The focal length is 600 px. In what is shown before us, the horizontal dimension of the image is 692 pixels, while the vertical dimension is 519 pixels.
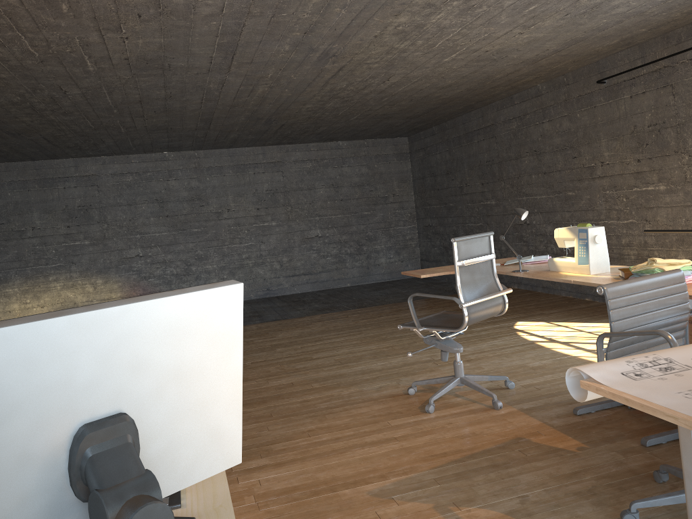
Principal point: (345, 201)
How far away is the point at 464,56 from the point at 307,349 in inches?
119

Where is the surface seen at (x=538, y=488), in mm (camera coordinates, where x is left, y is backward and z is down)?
(-799, -2480, 1192)

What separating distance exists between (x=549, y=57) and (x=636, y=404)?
4.93 meters

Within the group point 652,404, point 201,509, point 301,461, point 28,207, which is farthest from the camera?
point 28,207

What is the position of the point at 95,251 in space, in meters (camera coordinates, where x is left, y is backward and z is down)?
(3.99, -9.50, 0.79)

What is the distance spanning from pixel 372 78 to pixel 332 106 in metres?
1.36

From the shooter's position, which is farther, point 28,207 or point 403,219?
point 403,219

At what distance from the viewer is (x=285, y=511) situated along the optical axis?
2.49 meters

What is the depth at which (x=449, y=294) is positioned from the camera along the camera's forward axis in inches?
336

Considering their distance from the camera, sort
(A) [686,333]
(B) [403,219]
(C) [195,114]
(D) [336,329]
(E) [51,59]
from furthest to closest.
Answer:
1. (B) [403,219]
2. (C) [195,114]
3. (D) [336,329]
4. (E) [51,59]
5. (A) [686,333]

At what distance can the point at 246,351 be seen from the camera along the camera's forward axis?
18.7ft

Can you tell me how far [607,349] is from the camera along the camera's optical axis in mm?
2208

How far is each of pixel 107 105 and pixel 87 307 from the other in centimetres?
560

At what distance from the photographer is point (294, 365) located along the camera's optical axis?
497 cm

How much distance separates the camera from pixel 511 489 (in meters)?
2.49

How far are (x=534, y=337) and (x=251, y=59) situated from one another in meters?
3.32

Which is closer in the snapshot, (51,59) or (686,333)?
(686,333)

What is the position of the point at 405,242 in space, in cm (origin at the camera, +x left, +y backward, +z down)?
(-110, -1097, 75)

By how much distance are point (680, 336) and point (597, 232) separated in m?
1.03

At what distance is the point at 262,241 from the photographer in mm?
10236

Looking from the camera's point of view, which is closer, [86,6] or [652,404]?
[652,404]

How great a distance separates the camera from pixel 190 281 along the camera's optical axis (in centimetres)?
988

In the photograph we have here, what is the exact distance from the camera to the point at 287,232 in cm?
1037
